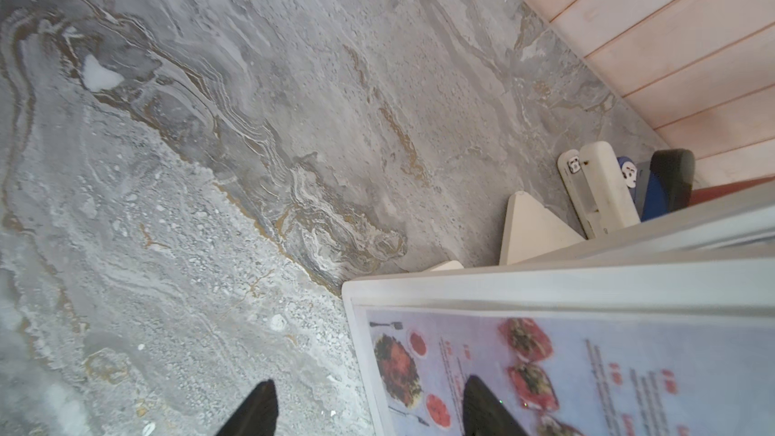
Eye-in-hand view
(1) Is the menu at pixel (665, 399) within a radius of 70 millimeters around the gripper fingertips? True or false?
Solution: False
